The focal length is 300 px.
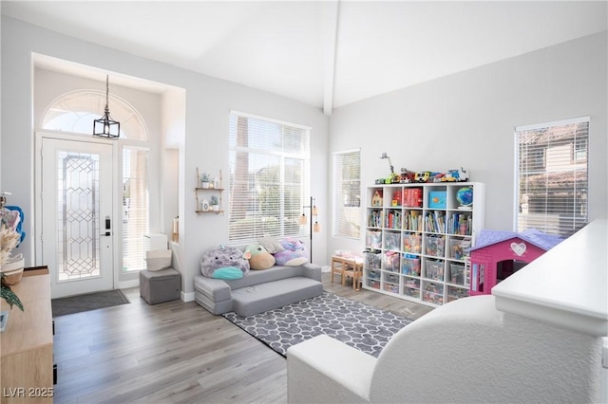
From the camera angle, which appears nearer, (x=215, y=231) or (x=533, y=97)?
(x=533, y=97)

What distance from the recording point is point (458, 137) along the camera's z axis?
4230mm

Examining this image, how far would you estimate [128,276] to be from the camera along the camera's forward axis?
16.2 feet

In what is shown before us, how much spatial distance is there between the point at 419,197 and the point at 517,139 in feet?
4.47

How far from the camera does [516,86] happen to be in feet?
12.2

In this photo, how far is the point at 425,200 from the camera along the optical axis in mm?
4227

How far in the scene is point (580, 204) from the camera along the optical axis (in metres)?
3.32

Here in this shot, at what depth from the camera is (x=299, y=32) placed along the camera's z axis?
4020 millimetres

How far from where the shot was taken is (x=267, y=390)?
233 centimetres

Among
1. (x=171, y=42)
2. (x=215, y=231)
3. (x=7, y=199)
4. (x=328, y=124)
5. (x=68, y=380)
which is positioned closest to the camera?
(x=68, y=380)

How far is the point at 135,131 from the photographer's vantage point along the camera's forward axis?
506 cm

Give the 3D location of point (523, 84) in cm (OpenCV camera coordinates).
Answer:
(269, -144, 368)

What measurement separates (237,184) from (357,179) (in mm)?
2204

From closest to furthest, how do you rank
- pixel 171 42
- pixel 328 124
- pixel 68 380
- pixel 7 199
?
1. pixel 68 380
2. pixel 7 199
3. pixel 171 42
4. pixel 328 124

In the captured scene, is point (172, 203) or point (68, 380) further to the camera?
point (172, 203)

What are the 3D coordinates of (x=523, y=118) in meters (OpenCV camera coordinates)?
(2.69, -1.03, 3.67)

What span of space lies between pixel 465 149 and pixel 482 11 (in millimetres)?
1637

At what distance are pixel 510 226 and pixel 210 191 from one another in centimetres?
409

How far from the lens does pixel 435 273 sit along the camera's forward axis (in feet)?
13.6

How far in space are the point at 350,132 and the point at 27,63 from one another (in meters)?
4.56

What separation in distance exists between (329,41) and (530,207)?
11.1 ft

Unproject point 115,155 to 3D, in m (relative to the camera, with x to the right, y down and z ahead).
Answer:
(-2.98, -0.74, 4.74)

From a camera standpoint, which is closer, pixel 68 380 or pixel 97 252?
pixel 68 380
